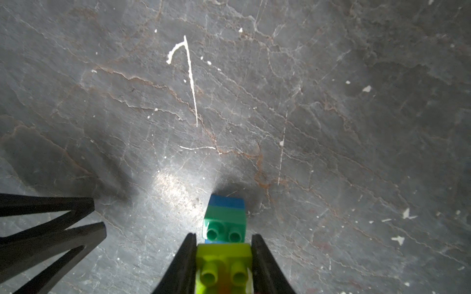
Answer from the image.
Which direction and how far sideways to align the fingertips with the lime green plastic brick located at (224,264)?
About 0.2 centimeters left, I think.
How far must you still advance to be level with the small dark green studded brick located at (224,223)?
Around 1.9 centimeters forward.
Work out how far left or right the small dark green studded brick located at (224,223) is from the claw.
Best guess: 0.3 centimeters left.
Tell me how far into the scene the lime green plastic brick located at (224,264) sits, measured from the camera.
7.9 centimeters or so.
